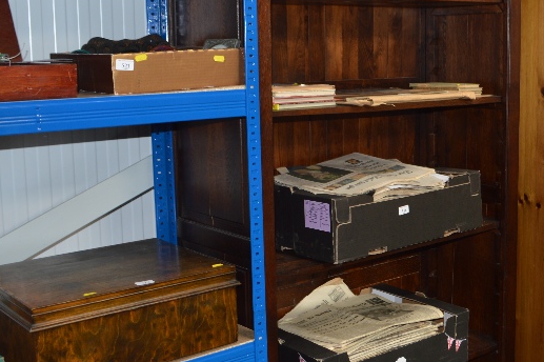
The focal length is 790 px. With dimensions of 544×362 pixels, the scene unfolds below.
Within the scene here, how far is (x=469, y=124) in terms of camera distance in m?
2.63

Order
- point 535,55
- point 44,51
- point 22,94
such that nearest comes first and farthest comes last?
point 22,94 < point 44,51 < point 535,55

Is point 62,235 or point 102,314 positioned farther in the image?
point 62,235

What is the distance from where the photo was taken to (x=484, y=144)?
2584 mm

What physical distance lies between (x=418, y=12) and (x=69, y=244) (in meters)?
1.37

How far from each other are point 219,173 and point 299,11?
0.65m

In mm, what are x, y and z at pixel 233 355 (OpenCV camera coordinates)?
(-87, 403, 1875)

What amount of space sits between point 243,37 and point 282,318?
95cm

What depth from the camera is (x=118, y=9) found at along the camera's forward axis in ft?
7.38

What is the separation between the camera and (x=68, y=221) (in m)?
2.18

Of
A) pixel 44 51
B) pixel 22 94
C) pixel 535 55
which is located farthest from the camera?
pixel 535 55

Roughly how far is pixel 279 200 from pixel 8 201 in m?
0.69

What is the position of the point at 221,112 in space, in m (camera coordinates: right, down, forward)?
(-0.11, -0.15, 1.79)

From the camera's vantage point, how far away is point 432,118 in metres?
2.74

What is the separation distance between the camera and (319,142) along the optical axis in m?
2.51

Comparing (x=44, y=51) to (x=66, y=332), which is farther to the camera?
(x=44, y=51)

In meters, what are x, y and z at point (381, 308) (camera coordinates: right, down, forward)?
(0.34, 0.39, 2.42)

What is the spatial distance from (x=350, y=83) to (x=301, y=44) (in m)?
0.24

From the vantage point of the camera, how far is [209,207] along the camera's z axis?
2.08 meters

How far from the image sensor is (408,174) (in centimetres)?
223

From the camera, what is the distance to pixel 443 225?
2.30 metres

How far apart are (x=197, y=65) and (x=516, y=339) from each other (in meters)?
1.60
